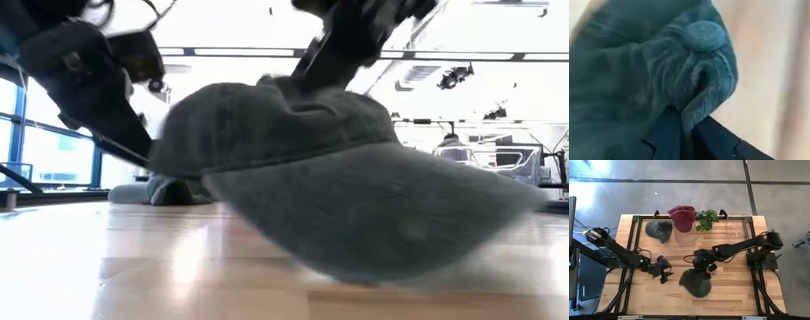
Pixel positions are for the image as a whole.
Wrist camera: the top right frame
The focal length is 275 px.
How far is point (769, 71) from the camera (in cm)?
23.6
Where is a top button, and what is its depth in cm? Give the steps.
Location: (704, 34)
Edges: (686, 36), (725, 36)
Size in pixels = 725 - 686 = 39 px
Real size ≈ 1.5 cm
Distance = focal length · real size / size in pixels = 275 · 1.5 / 39 = 10.6 cm
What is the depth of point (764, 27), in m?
0.25
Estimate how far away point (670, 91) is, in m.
0.10
